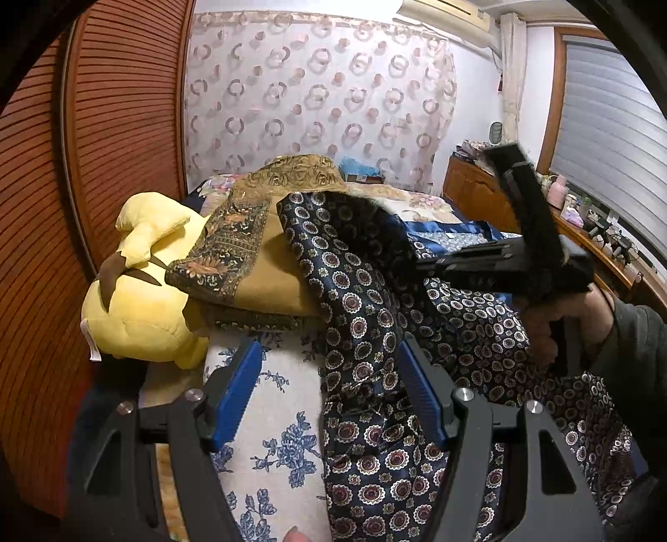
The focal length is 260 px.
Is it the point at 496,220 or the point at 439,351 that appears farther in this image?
the point at 496,220

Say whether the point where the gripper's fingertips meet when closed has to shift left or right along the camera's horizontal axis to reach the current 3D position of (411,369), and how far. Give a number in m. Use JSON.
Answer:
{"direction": "right", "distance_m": 0.032}

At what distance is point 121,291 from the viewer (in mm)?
302

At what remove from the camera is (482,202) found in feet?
5.576

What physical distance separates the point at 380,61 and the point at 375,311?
7.149 feet

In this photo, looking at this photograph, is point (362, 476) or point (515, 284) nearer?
point (362, 476)

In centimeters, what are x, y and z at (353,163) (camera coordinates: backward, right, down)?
(-195.0, 18.0, -93.1)

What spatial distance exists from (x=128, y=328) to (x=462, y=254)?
433 millimetres

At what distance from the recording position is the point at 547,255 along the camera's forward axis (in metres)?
0.126

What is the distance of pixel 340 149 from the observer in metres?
1.918

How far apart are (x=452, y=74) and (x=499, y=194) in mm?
1164

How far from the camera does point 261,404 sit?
6.46 inches

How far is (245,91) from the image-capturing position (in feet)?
4.881

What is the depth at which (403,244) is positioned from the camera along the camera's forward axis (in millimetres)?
207

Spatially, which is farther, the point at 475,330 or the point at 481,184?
the point at 481,184

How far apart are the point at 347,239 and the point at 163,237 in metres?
0.411

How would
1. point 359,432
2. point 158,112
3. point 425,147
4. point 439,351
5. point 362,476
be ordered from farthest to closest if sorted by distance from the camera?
point 425,147, point 158,112, point 439,351, point 359,432, point 362,476

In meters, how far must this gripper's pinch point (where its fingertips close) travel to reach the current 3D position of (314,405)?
0.070

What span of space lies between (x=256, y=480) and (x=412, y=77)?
7.813 feet

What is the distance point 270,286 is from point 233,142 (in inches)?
78.93

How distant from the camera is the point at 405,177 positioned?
2.100 m

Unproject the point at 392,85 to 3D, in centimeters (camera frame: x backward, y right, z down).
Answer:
(-160.3, 49.1, -154.7)

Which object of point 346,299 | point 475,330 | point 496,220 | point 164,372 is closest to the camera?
point 346,299

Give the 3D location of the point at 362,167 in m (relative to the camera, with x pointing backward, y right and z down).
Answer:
(-1.950, 0.251, -0.894)

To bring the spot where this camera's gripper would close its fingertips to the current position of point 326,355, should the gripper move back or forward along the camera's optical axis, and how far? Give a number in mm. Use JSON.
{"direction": "forward", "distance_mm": 58}

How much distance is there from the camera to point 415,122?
1792mm

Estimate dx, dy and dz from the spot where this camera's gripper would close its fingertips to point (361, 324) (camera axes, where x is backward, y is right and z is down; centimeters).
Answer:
(-5.3, 2.2, -0.1)
